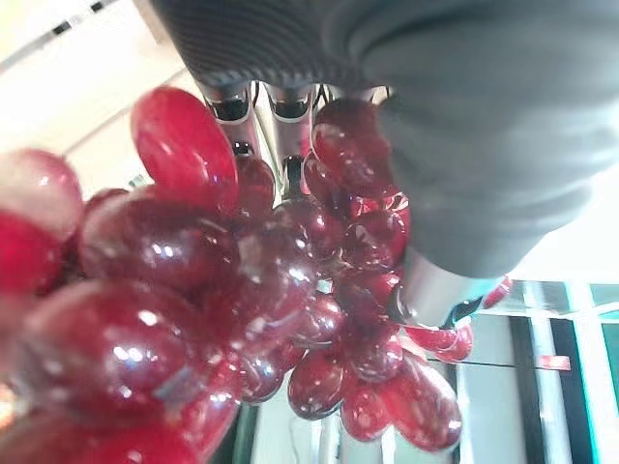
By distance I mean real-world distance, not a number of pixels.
### What distance separates pixel (265, 52) from pixel (178, 245)? Reply in plain English.
roughly 0.045 metres

### From the camera, how far is pixel (437, 255)? Reply in plain English.
0.065 metres from the camera.

### Which is further into the scene, pixel (178, 245) or pixel (388, 418)? Reply in plain English.
Pixel (388, 418) sits farther back.

### distance from camera to pixel (390, 330)? Reply in plain English.
0.098 metres.

### Estimate the camera's range to pixel (265, 52). Reply in plain English.
Maybe 0.066 metres.

